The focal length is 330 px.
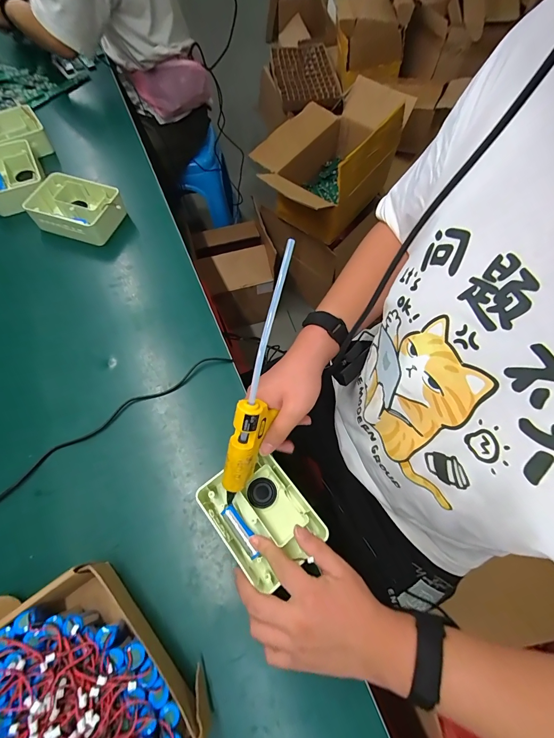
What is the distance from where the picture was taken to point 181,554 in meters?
0.415

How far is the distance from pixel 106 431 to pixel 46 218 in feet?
1.350

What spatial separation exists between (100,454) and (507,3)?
1.974 m

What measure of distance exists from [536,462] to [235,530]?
12.75 inches

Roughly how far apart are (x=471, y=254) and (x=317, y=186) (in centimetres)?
105.3

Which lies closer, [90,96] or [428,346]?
[428,346]

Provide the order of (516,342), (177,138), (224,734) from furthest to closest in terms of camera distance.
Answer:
1. (177,138)
2. (224,734)
3. (516,342)

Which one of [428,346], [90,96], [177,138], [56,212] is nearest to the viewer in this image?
[428,346]

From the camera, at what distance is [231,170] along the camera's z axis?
1.371 meters

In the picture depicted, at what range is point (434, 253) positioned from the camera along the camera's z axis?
0.282 meters

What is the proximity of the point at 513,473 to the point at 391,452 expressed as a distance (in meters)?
0.149

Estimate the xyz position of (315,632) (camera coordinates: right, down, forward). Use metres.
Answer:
(0.039, 0.269, 0.335)

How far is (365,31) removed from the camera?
1.281 metres

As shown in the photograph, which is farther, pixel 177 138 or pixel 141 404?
pixel 177 138

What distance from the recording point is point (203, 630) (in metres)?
0.386

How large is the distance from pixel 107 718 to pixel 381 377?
1.350 ft

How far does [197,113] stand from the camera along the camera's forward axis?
1.094m

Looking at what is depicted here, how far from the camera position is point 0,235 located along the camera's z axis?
62.5 cm

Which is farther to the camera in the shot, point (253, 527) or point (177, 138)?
point (177, 138)

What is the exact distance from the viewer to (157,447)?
0.466 m

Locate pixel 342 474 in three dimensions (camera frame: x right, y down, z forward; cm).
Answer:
(12.5, 20.2, 62.8)

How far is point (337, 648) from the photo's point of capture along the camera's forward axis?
330mm

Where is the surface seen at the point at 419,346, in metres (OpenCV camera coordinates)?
(0.132, -0.020, 0.304)
